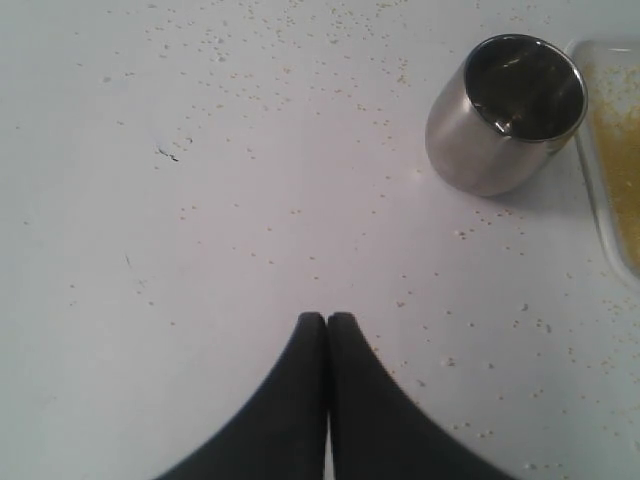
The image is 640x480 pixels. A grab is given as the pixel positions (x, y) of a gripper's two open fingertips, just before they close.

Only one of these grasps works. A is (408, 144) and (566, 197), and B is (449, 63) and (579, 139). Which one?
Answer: B

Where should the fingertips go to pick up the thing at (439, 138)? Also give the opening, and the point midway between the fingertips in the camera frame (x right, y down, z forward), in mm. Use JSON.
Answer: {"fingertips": [[435, 74], [570, 165]], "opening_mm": 90, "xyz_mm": [103, -56, 279]}

